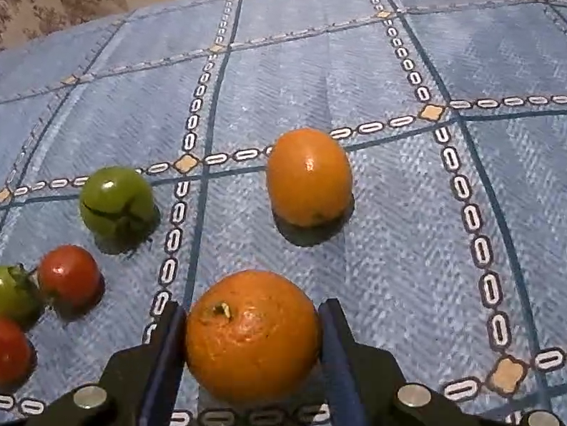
[INFO] the orange seen at column 254, row 327 width estimate: 3.5 centimetres
[INFO] grip width for the larger green tomato seen at column 119, row 210: 3.3 centimetres
[INFO] the orange seen at column 254, row 327 compared to the larger green tomato seen at column 119, row 210, nearer: The orange
